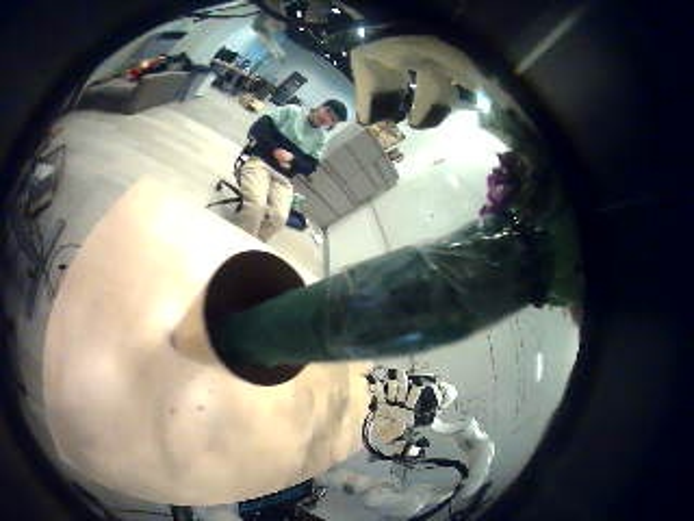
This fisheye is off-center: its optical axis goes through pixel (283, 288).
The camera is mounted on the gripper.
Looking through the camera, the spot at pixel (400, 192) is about 1527 mm away.
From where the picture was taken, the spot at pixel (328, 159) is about 1530 mm away.
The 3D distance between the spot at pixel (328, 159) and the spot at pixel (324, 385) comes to 2135 mm.
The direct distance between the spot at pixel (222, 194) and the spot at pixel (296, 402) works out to 1703 mm.
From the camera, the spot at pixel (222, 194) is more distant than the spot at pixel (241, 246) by 912 mm.
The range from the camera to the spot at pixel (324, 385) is 513 mm.
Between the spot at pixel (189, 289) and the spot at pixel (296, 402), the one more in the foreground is the spot at pixel (189, 289).
